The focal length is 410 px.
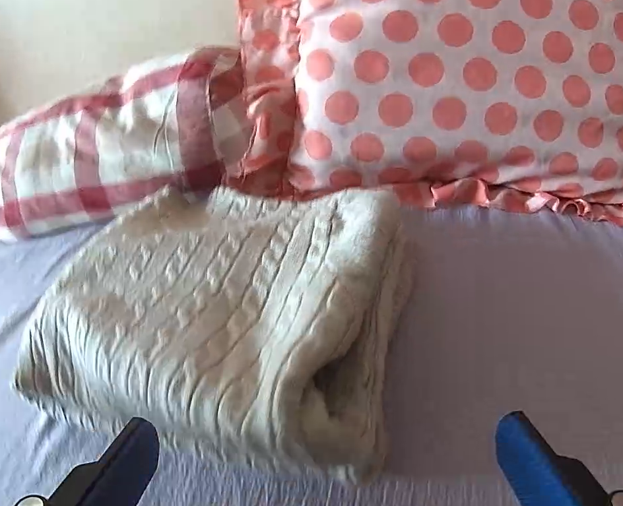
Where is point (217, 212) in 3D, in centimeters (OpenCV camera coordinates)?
(-7.7, -3.4, 32.7)

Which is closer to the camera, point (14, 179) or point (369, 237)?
point (369, 237)

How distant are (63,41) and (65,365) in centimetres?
51.5

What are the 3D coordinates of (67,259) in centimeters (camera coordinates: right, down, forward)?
(-26.2, 0.0, 38.2)

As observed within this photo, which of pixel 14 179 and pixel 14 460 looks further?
pixel 14 179

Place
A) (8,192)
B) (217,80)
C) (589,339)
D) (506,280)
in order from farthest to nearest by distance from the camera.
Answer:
(8,192) > (217,80) > (506,280) > (589,339)

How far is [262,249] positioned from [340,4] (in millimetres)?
218

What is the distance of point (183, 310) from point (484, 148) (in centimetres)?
26.7

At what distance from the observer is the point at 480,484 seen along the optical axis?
151 mm

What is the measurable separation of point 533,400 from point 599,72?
0.280m

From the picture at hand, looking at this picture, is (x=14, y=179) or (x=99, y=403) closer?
(x=99, y=403)

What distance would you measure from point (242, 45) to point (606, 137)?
0.349 meters

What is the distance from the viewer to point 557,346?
207mm

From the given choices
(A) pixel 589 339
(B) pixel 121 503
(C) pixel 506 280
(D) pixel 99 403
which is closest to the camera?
(B) pixel 121 503

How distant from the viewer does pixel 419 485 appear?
0.515 ft

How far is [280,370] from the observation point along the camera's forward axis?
135 millimetres

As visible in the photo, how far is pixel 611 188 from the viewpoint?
1.010 ft

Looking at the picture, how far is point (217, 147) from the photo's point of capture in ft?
1.190

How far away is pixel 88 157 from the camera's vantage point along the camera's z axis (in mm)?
372

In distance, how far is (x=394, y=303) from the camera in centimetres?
21.9

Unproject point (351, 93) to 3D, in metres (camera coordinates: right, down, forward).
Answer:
(0.032, -0.133, 0.317)

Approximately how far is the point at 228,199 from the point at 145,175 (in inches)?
4.13

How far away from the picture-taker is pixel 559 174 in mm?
316
